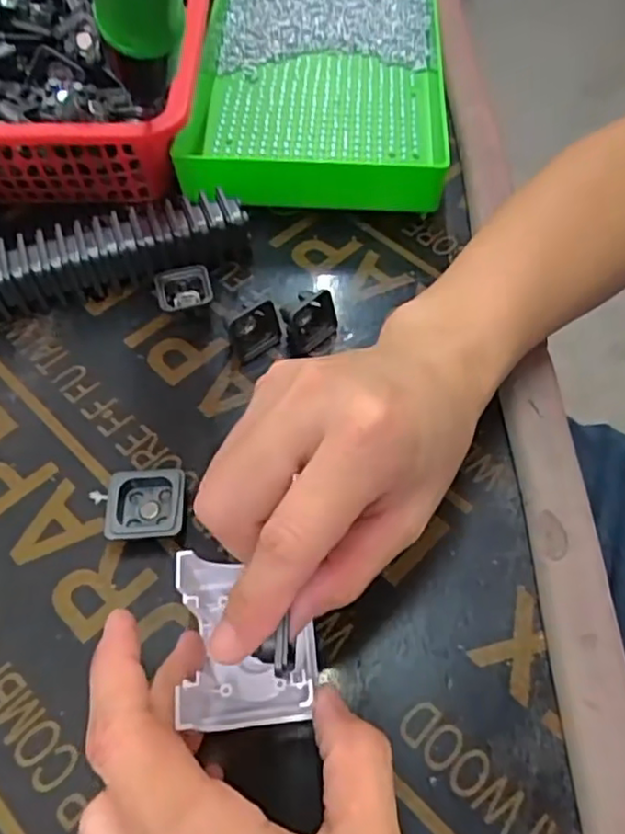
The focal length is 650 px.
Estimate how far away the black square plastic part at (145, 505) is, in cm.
27.1
